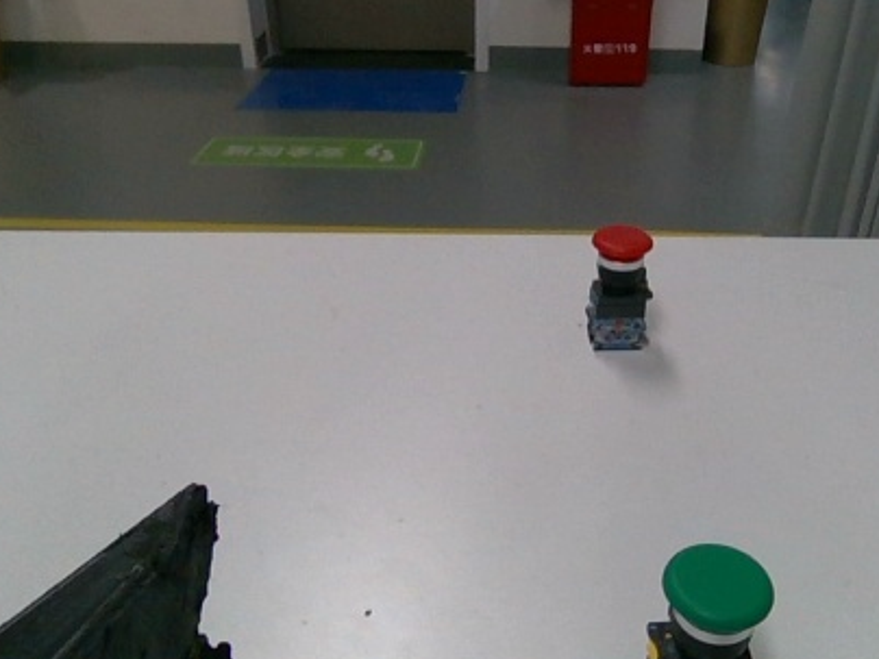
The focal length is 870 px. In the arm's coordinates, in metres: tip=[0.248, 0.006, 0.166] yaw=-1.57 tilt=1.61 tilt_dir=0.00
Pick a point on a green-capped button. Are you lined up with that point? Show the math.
Green-capped button: pixel (719, 586)
Spot straight below the gripper: below the picture
Offset right in the picture ≈ 0.064 m
Offset up in the picture ≈ 0.138 m
Picture right, in the arm's axes = (cos(yaw), sin(yaw)) = (cos(-1.57), sin(-1.57)) = (0.001, -1.000)
Picture up, in the arm's axes = (-sin(yaw), cos(yaw)) = (1.000, 0.001)
Move = offset right · picture right + offset up · picture up = 0.064 · (0.001, -1.000) + 0.138 · (1.000, 0.001) = (0.138, -0.064) m
Goal = tip + move = (0.248, 0.006) + (0.138, -0.064) = (0.386, -0.058) m
Distance to move = √(0.138² + (-0.064)²) = 0.152 m
Lined up (within 0.02 m)? 0.152 ≥ 0.02, so no
